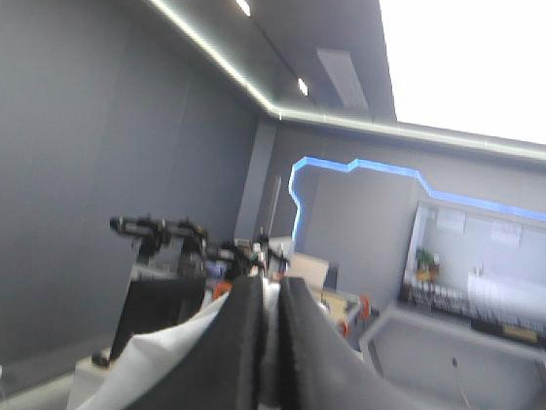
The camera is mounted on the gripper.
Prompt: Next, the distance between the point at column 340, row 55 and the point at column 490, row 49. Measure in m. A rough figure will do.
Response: 1.1

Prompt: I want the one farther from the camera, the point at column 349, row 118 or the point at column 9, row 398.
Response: point at column 349, row 118

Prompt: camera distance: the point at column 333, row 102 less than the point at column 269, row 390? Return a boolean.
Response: false

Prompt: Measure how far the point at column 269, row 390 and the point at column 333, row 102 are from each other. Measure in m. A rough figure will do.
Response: 4.7

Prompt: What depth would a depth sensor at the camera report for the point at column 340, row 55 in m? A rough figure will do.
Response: 3.5

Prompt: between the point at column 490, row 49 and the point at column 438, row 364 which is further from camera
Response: point at column 438, row 364

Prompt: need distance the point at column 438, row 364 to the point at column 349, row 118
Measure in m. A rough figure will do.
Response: 2.6

